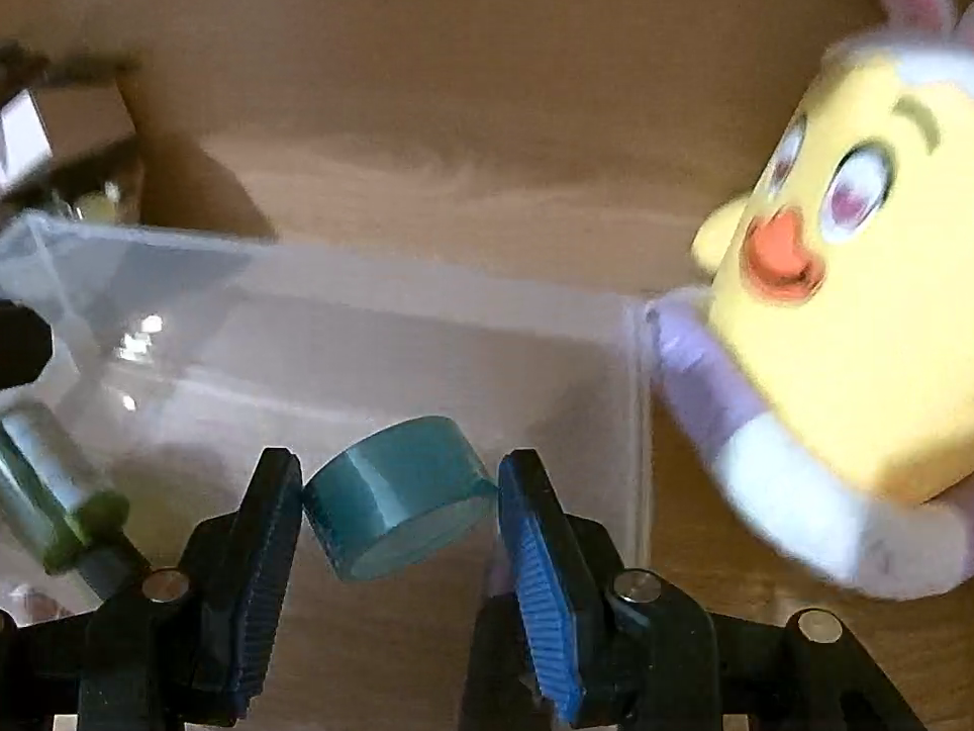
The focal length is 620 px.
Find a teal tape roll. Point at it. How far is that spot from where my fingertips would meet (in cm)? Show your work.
Where the fingertips would meet: pixel (399, 486), depth ≈ 12.9 cm
Teal tape roll: pixel (408, 490), depth ≈ 11.1 cm
Forward = object depth - fingertip depth = 11.1 - 12.9 = -1.8 cm
Right of the fingertips ≈ 0.1 cm
Down from the fingertips ≈ -0.4 cm
Total distance = sqrt(forward^2 + right^2 + down^2) = sqrt((-1.8)^2 + 0.1^2 + (-0.4)^2) = 1.8 cm
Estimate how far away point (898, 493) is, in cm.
12.4
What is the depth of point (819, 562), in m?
0.127
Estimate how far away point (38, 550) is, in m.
0.169
